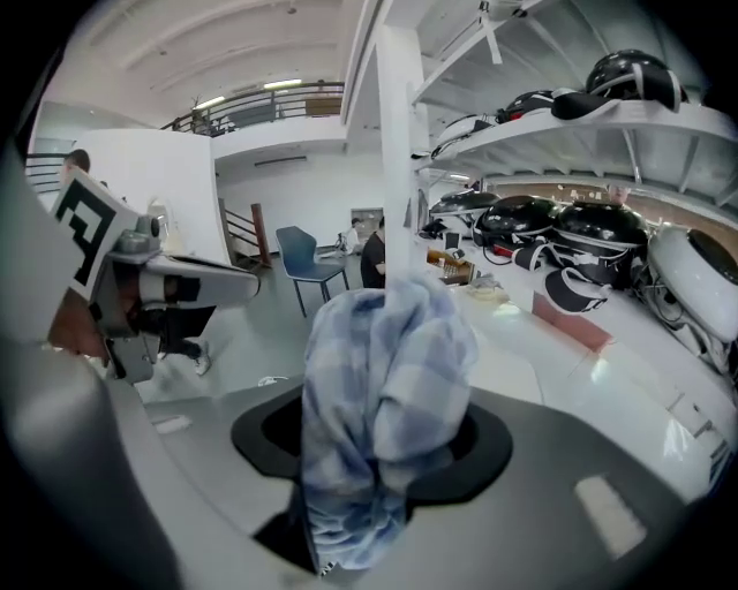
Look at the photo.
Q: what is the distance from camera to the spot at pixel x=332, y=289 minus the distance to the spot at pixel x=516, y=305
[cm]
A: 111.5 cm.
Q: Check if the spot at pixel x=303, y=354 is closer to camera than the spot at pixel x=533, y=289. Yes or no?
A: No.
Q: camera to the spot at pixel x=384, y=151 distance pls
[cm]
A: 96.3 cm.
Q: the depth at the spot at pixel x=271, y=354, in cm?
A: 110.9 cm.
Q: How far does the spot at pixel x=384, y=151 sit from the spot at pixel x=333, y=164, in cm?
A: 338.4 cm.
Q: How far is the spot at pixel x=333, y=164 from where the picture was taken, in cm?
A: 347.0 cm.
